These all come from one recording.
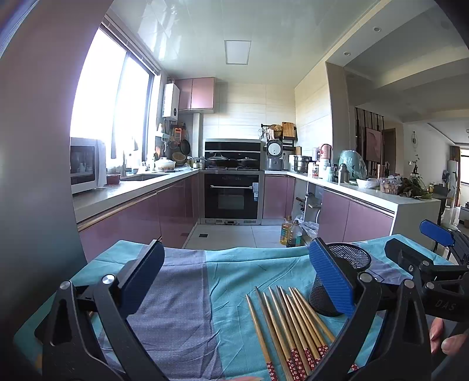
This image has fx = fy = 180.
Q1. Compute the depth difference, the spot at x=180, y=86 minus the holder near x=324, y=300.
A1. Approximately 2.25 m.

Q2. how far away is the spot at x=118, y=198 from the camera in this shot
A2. Approximately 0.63 m.

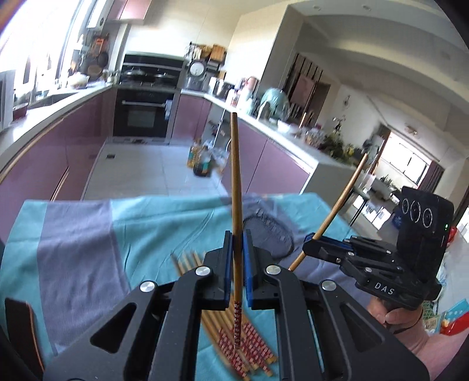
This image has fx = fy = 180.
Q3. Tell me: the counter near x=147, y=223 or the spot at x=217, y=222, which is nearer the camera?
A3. The counter near x=147, y=223.

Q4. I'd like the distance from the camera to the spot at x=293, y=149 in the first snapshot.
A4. Approximately 2.85 m.

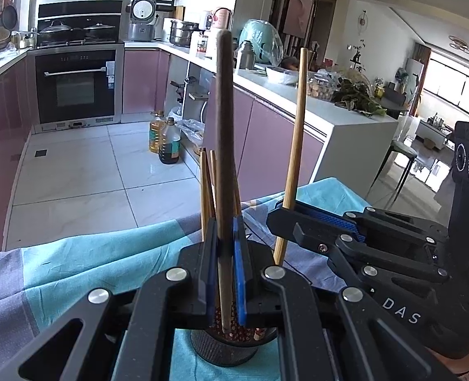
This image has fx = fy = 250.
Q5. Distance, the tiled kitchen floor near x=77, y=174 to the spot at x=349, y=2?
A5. Approximately 4.89 m.

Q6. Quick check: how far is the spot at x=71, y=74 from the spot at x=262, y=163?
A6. Approximately 1.84 m.

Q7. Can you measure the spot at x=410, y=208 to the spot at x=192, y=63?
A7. Approximately 2.75 m.

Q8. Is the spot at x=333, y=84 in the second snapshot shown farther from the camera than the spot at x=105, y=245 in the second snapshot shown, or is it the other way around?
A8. The spot at x=333, y=84 in the second snapshot shown.

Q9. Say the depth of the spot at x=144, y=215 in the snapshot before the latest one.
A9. Approximately 0.32 m.

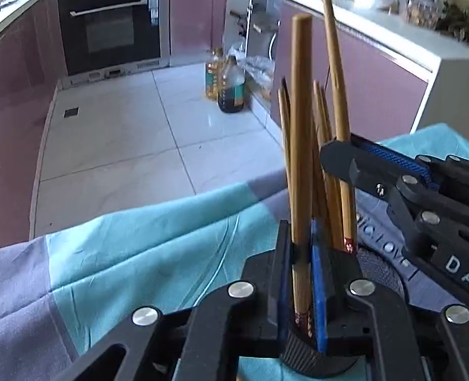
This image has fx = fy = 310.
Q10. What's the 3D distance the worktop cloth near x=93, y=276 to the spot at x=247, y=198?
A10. Approximately 0.20 m.

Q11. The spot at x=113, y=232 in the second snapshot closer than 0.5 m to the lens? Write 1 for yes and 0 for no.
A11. 1

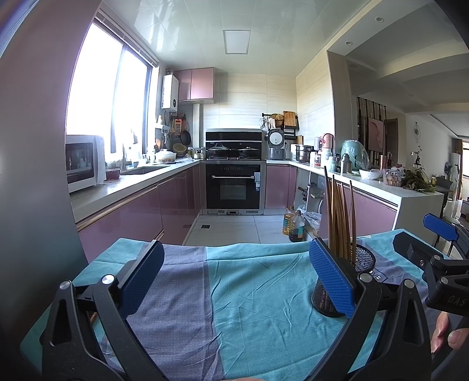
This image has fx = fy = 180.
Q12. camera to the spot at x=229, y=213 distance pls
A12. Approximately 2.58 m.

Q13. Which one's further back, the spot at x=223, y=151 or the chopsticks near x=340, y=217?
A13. The spot at x=223, y=151.

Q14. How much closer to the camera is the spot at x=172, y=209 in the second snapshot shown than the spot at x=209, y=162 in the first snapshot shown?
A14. 2.26 m.

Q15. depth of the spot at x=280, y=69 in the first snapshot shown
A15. Approximately 2.10 m.

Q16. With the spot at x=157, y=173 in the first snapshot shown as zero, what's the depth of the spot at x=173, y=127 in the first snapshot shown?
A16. Approximately 0.97 m.

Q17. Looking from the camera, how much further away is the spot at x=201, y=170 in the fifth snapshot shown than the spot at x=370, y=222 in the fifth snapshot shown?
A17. Approximately 1.65 m.

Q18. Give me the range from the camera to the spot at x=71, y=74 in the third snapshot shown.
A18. Approximately 1.67 m.

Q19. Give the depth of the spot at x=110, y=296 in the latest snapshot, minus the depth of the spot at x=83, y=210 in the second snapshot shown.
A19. -0.23 m.

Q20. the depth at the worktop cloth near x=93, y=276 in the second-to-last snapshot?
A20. Approximately 0.28 m.

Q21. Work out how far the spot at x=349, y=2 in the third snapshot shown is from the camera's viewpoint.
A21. Approximately 3.28 m.

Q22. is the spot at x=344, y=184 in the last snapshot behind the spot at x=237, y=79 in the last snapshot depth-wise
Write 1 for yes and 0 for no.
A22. 0

